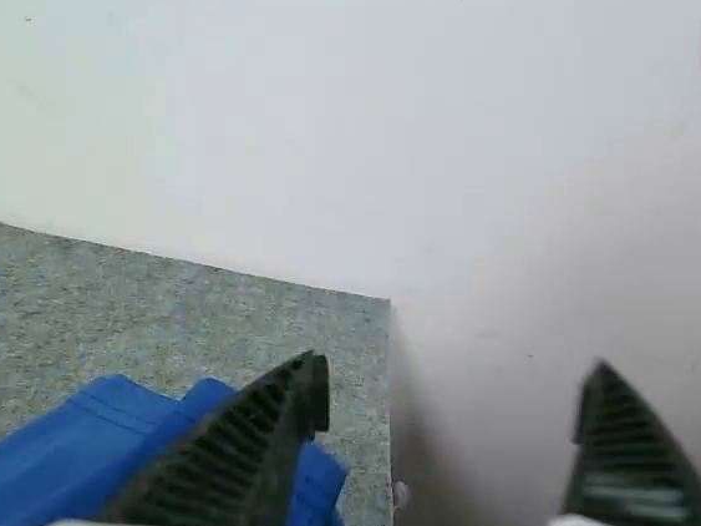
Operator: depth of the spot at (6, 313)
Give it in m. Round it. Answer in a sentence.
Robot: The spot at (6, 313) appears at a camera distance of 0.35 metres.
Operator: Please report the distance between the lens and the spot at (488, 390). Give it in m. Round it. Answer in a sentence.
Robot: The spot at (488, 390) sits 0.48 metres from the camera.
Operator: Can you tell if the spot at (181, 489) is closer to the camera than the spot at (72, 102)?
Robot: yes
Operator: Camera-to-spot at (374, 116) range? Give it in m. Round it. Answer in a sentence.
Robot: The z-distance from the camera to the spot at (374, 116) is 0.37 metres.
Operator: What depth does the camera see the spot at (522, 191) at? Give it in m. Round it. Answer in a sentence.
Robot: In this image, the depth of the spot at (522, 191) is roughly 0.38 metres.
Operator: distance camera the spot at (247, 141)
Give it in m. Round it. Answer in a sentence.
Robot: The z-distance from the camera to the spot at (247, 141) is 0.39 metres.
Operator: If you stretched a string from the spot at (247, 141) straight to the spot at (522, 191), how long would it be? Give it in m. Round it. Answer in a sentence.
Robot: The spot at (247, 141) and the spot at (522, 191) sit about 0.19 metres from each other.
